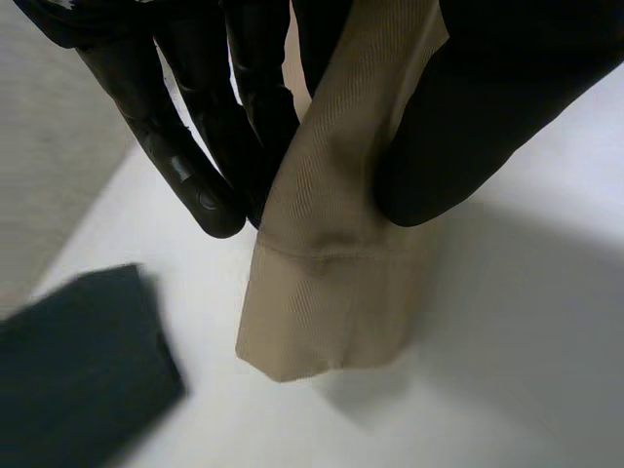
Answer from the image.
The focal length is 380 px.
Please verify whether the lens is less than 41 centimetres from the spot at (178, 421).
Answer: yes
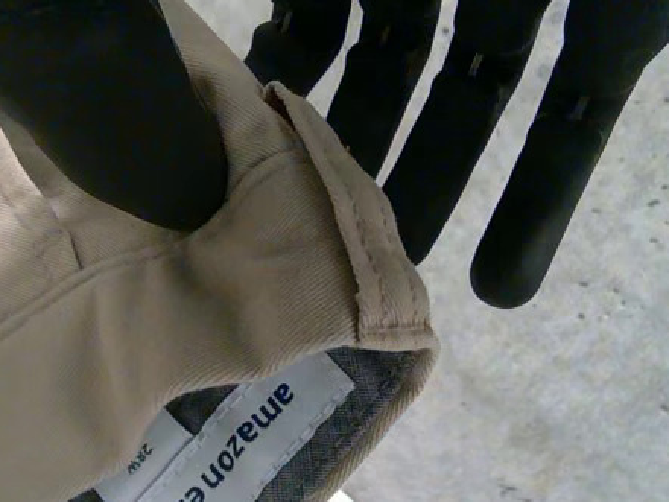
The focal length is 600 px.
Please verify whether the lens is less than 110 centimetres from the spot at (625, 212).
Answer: yes
